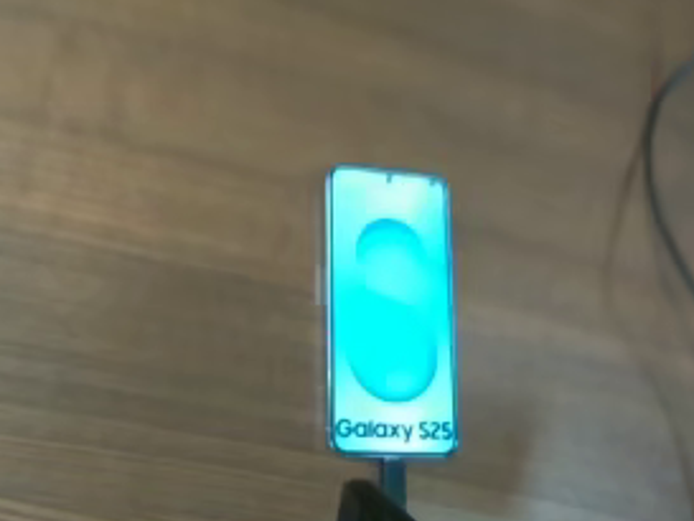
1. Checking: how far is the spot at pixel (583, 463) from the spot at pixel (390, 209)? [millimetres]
173 mm.
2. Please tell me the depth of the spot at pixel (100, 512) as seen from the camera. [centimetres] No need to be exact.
36 cm.
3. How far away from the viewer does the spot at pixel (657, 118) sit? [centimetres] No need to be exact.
56 cm.
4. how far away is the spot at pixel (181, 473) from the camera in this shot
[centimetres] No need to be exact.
38 cm.
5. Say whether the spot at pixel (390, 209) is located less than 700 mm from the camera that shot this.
Yep.
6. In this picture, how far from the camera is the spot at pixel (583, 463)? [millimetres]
482 mm.
